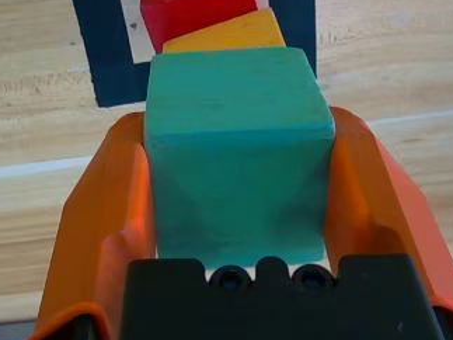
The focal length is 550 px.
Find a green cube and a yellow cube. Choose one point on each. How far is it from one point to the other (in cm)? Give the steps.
Green cube: pixel (240, 129), depth ≈ 11.9 cm
Yellow cube: pixel (253, 31), depth ≈ 17.9 cm
Difference in the image plane ≈ 3.0 cm
Depth difference = 17.9 - 11.9 = 6.0 cm
Straight-line distance = √(difference in the image plane² + depth difference²) = √(3.0² + 6.0²) = 6.7 cm
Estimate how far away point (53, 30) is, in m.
0.238
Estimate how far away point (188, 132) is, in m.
0.119
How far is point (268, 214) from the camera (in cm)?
12.9
